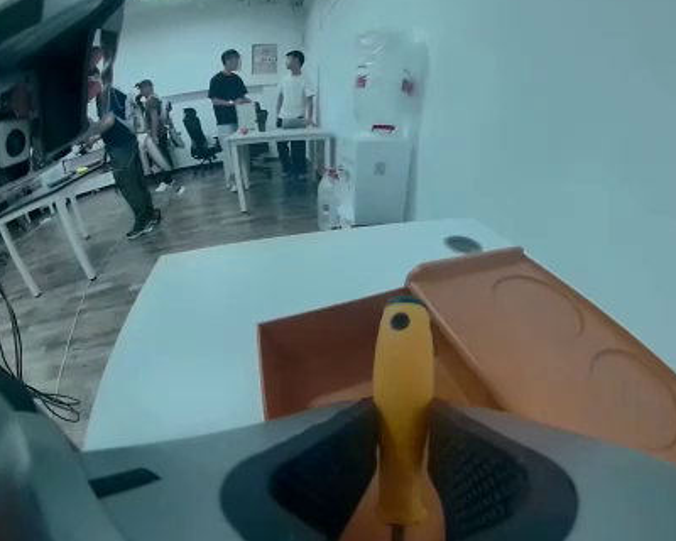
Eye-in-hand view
[request] distance from camera to the surface at x=492, y=279? In m, please.
[reply] 0.194 metres.
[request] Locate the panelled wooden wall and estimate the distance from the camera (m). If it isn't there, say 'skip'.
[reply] skip
[request] Let me know the depth of the surface at x=418, y=136. In m, please.
[reply] 1.056 metres.
